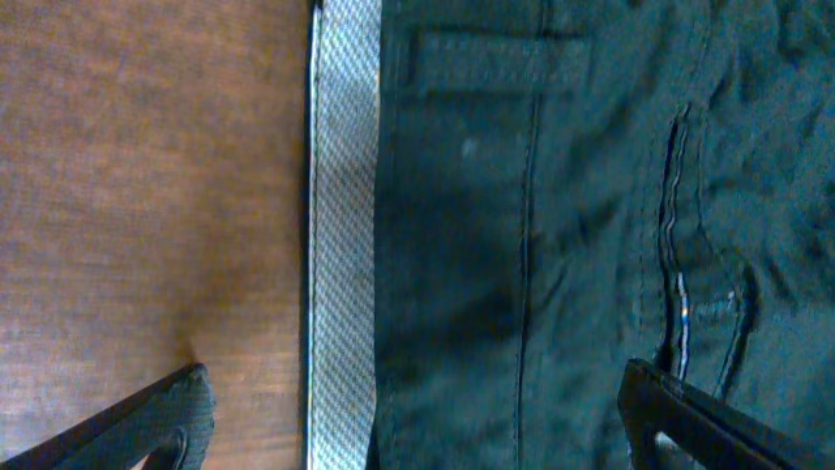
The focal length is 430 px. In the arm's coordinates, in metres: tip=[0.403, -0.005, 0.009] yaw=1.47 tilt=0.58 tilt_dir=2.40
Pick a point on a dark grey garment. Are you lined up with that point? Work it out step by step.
Dark grey garment: pixel (607, 163)
Spot straight below the gripper: (380, 353)
Error right in the image ≈ 0.086 m
Error up in the image ≈ 0.061 m
Image right, in the arm's axes = (cos(yaw), sin(yaw)) = (cos(1.47), sin(1.47)) = (0.101, 0.995)
Image up, in the arm's axes = (-sin(yaw), cos(yaw)) = (-0.995, 0.101)
Move = error right × image right + error up × image up = 0.086 × (0.101, 0.995) + 0.061 × (-0.995, 0.101) = (-0.052, 0.092) m
Goal = tip + move = (0.403, -0.005) + (-0.052, 0.092) = (0.351, 0.087) m
Distance to move = √((-0.052)² + 0.092²) = 0.106 m
Lined up (within 0.02 m)? 0.106 ≥ 0.02, so no
